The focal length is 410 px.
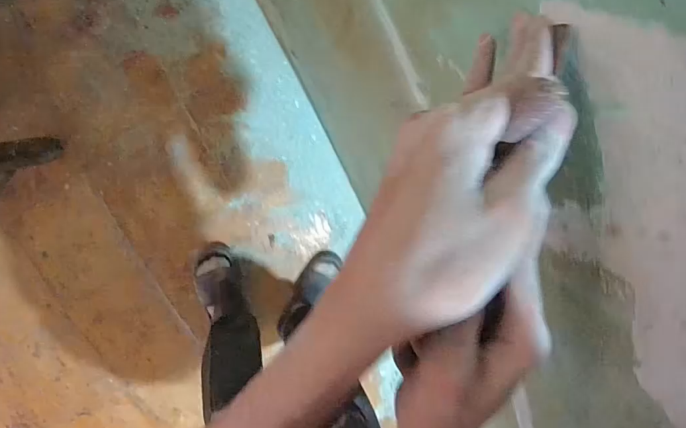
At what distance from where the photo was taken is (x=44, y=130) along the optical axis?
32.63 inches

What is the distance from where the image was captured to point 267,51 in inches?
37.18

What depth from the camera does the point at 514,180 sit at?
0.148 metres

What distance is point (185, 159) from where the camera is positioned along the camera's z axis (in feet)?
3.136

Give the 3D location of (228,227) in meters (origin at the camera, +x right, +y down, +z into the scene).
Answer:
(-0.290, 0.030, 1.012)

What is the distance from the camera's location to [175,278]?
3.261ft

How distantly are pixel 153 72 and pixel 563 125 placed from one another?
3.180 feet

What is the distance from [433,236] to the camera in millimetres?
142

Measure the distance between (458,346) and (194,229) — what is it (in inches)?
36.12

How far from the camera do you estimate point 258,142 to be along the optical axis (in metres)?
0.995

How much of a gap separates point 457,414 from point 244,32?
984 millimetres

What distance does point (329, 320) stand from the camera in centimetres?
15.6

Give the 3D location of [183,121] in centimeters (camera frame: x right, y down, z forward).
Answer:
(-38.6, -23.8, 93.2)

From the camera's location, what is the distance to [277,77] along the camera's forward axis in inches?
37.95

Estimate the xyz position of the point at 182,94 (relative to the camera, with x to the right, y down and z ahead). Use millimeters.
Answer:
(-388, -304, 920)
